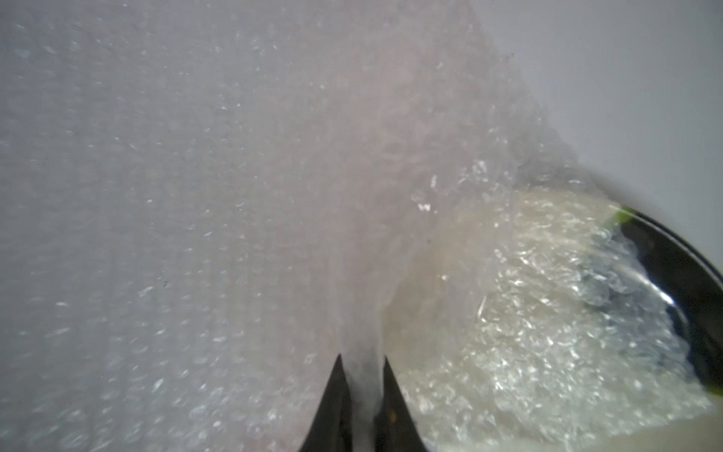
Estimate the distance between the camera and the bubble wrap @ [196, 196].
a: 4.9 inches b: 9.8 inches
a
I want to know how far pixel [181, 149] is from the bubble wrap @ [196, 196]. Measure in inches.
1.0 inches
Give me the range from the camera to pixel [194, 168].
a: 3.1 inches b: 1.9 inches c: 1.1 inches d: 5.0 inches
d
